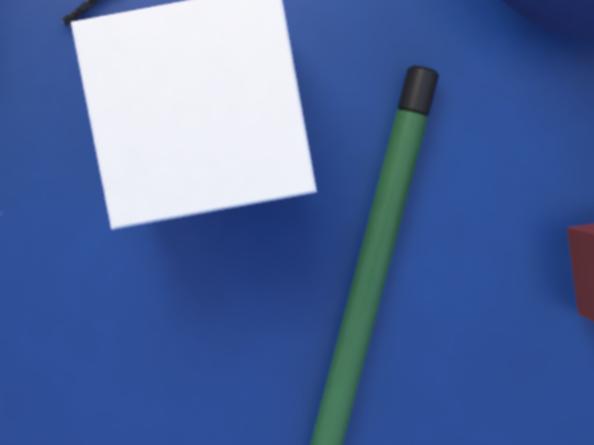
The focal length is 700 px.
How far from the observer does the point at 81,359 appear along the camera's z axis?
0.768 feet

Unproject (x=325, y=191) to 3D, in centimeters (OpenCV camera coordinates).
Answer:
(0.9, -1.0, 23.2)

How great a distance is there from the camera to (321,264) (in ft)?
0.767

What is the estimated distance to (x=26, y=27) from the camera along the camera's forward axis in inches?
8.76

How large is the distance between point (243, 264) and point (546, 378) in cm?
10.8

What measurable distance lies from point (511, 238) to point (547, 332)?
34 millimetres

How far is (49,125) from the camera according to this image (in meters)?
0.226

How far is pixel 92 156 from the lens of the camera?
22.7 cm

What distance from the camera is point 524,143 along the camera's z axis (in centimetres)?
23.2

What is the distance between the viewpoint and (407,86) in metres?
0.221

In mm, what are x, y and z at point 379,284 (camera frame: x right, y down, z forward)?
(26, 20, 226)

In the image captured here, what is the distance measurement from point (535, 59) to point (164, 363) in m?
0.158

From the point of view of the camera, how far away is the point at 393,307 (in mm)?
236
